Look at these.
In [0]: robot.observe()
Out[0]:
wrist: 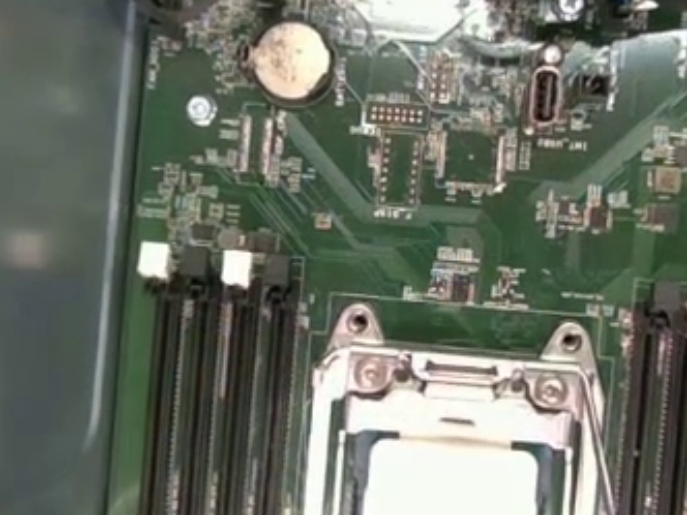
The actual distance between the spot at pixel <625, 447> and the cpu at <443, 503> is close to 4.9 centimetres.
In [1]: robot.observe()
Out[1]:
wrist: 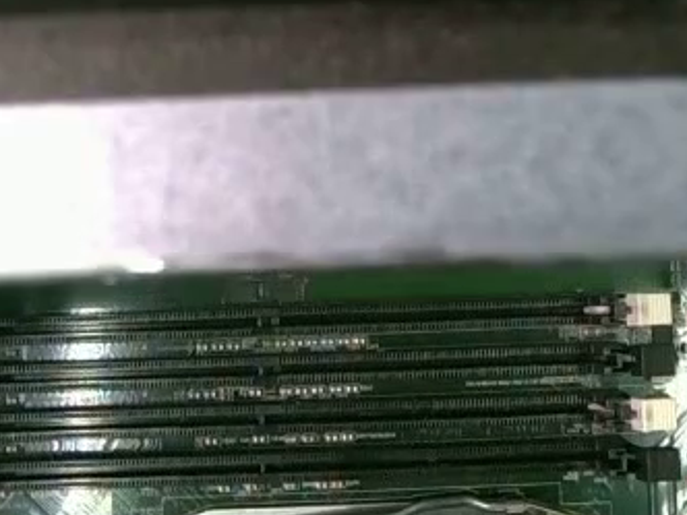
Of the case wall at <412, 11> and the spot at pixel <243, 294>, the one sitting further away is the spot at pixel <243, 294>.
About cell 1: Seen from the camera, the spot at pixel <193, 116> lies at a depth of 3.1 centimetres.
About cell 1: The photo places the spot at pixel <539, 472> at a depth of 17.3 centimetres.
